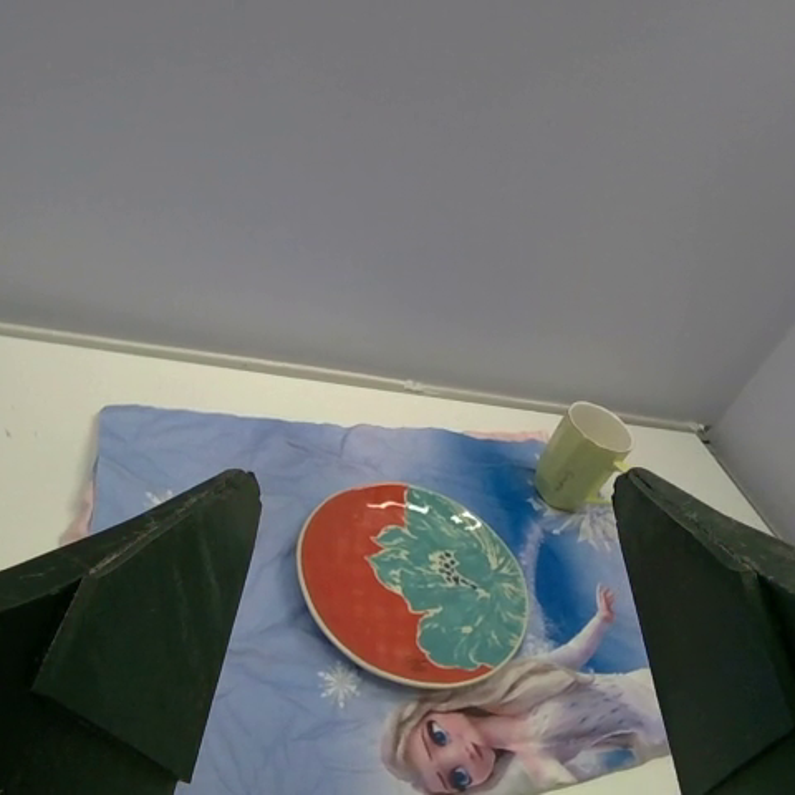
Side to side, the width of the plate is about 21 centimetres.
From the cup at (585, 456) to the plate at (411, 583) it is 24 centimetres.
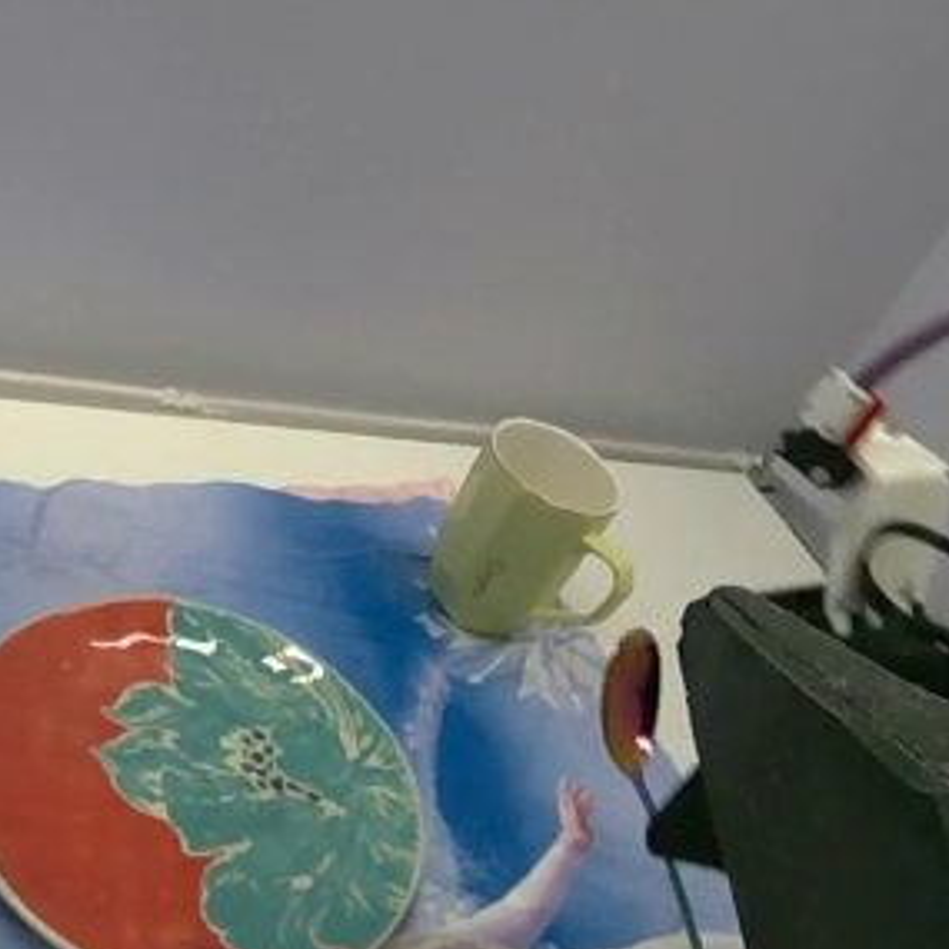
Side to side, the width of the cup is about 10 centimetres.
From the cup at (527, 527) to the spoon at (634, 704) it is 21 centimetres.
